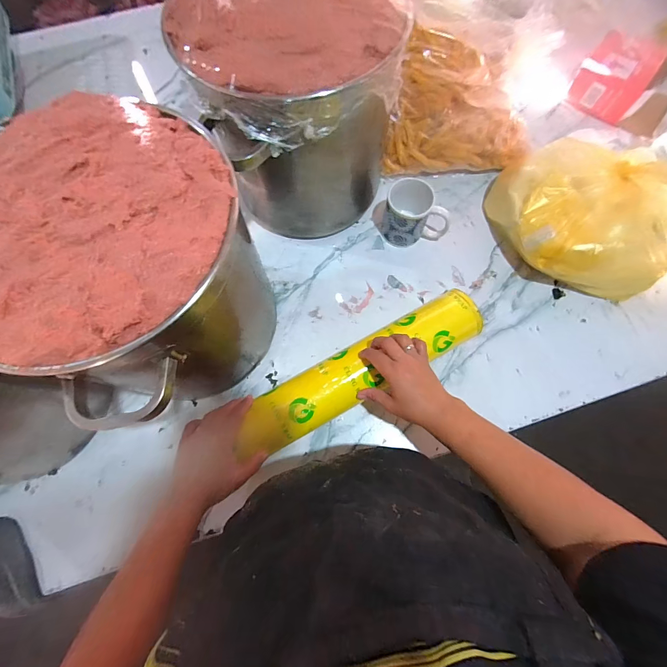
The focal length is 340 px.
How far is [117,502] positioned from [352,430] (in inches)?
15.14

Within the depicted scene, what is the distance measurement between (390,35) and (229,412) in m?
0.509

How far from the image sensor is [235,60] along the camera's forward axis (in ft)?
1.228

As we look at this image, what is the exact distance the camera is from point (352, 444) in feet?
1.805

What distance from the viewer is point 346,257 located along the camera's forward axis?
0.650m

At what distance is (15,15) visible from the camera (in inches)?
54.26

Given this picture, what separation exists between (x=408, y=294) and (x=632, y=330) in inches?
15.61

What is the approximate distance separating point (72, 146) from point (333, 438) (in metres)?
0.484

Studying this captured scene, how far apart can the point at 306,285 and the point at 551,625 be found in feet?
1.789

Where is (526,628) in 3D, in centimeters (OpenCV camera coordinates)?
(9.5, 14.4, 16.6)

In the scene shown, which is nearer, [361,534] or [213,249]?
[361,534]

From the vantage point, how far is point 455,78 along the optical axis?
631mm

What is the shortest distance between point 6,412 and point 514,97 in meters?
1.044

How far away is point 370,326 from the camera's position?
1.981 ft

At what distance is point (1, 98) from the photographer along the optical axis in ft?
2.213

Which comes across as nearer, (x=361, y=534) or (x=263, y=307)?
(x=361, y=534)

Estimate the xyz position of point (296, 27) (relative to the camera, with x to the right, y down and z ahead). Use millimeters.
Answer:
(-42, -340, 378)

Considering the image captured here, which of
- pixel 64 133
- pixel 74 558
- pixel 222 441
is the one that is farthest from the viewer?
pixel 74 558

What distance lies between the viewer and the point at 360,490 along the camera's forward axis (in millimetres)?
294

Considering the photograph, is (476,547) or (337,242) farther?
(337,242)

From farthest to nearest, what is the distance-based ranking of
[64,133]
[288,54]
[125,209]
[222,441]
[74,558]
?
[74,558] > [222,441] > [288,54] > [64,133] > [125,209]

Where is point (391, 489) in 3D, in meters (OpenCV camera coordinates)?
(0.050, 0.135, 0.293)

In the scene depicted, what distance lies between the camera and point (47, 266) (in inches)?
11.19
